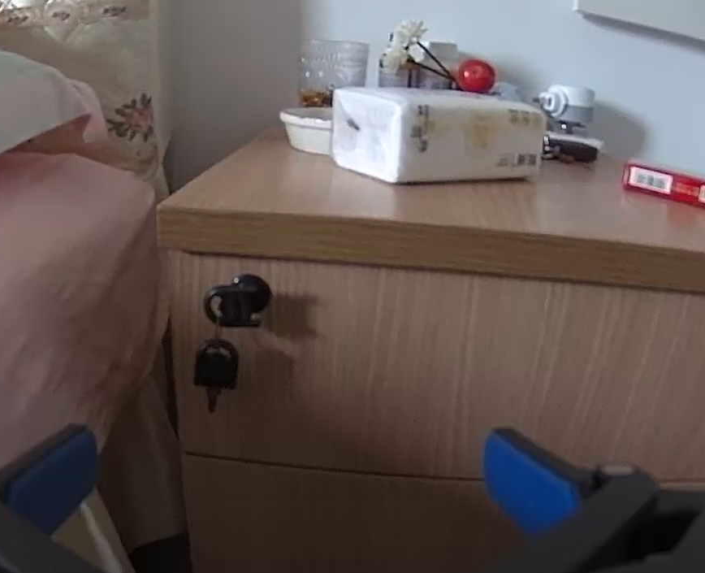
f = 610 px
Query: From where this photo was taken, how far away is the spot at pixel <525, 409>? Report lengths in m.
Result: 0.353 metres
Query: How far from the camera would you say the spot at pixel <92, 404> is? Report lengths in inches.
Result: 15.6 inches
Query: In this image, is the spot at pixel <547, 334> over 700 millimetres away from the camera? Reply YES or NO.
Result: NO
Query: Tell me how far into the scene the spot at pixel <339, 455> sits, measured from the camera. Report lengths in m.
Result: 0.370 metres
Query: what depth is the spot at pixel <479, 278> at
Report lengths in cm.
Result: 32.3 centimetres
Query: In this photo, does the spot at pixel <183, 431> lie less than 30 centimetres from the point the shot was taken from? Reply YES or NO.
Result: NO
